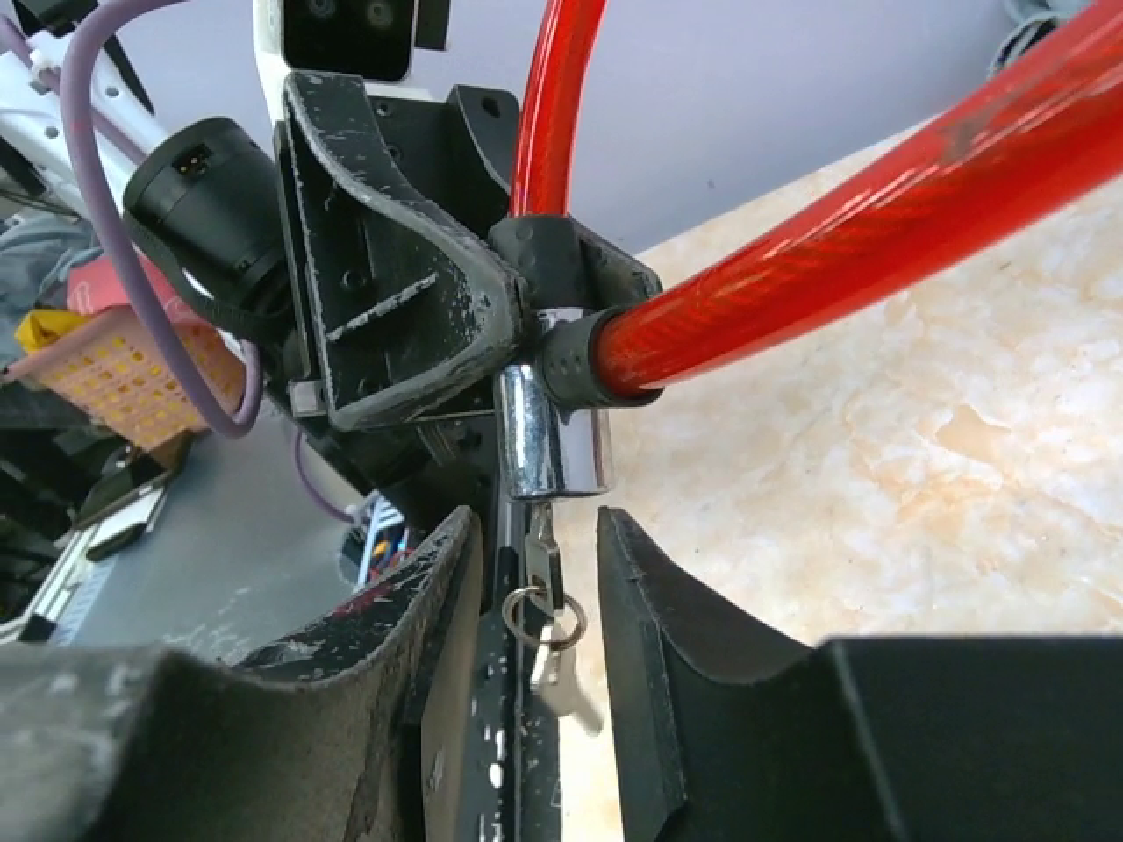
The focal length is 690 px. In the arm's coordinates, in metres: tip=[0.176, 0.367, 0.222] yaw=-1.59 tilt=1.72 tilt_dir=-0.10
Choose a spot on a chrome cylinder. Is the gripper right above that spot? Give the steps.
Chrome cylinder: pixel (548, 439)
Going straight down, the gripper lands at: (544, 519)
Error right in the picture ≈ 0.010 m
Error up in the picture ≈ 0.002 m
Picture right, in the arm's axes = (cos(yaw), sin(yaw)) = (cos(-1.59), sin(-1.59)) = (-0.019, -1.000)
Picture up, in the arm's axes = (-sin(yaw), cos(yaw)) = (1.000, -0.019)
Move = error right × picture right + error up × picture up = 0.010 × (-0.019, -1.000) + 0.002 × (1.000, -0.019) = (0.002, -0.010) m
New position = tip + move = (0.176, 0.367) + (0.002, -0.010) = (0.178, 0.357) m
Distance to move = √(0.002² + (-0.010)²) = 0.010 m
Lined up (within 0.02 m)? 0.010 < 0.02, so yes
